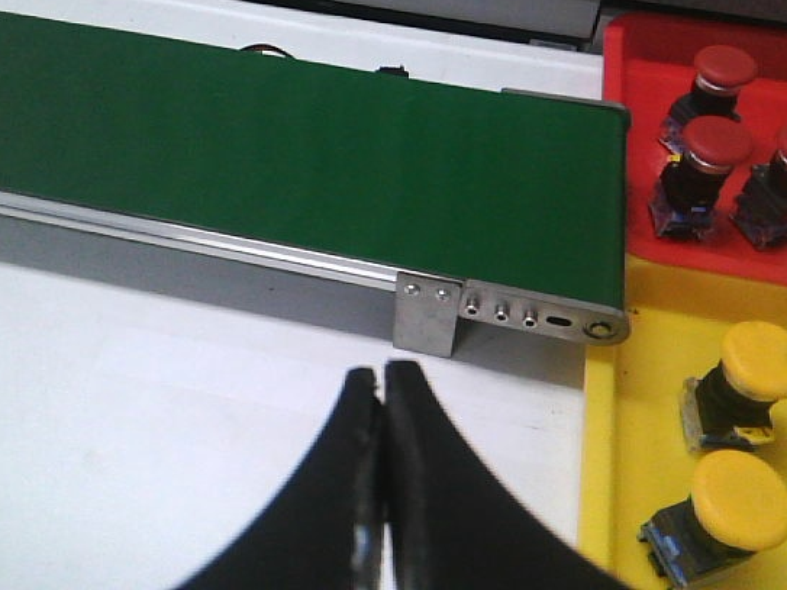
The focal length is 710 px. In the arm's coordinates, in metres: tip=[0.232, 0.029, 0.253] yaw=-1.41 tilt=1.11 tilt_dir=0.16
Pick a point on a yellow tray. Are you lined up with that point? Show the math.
Yellow tray: pixel (636, 470)
Spot straight below the gripper: below the image
Error right in the image ≈ 0.122 m
Error up in the image ≈ 0.098 m
Image right, in the arm's axes = (cos(yaw), sin(yaw)) = (cos(-1.41), sin(-1.41)) = (0.160, -0.987)
Image up, in the arm's axes = (-sin(yaw), cos(yaw)) = (0.987, 0.160)
Move = error right × image right + error up × image up = 0.122 × (0.160, -0.987) + 0.098 × (0.987, 0.160) = (0.116, -0.105) m
Target = tip + move = (0.232, 0.029) + (0.116, -0.105) = (0.348, -0.076) m
Length of the move = √(0.116² + (-0.105)²) = 0.156 m
Lined up (within 0.02 m)? 0.156 ≥ 0.02, so no
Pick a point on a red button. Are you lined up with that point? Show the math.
Red button: pixel (723, 67)
Spot straight below the gripper: below the image
Error right in the image ≈ 0.211 m
Error up in the image ≈ 0.318 m
Image right, in the arm's axes = (cos(yaw), sin(yaw)) = (cos(-1.41), sin(-1.41)) = (0.160, -0.987)
Image up, in the arm's axes = (-sin(yaw), cos(yaw)) = (0.987, 0.160)
Move = error right × image right + error up × image up = 0.211 × (0.160, -0.987) + 0.318 × (0.987, 0.160) = (0.348, -0.157) m
Target = tip + move = (0.232, 0.029) + (0.348, -0.157) = (0.580, -0.128) m
Length of the move = √(0.348² + (-0.157)²) = 0.382 m
Lined up (within 0.02 m)? 0.382 ≥ 0.02, so no
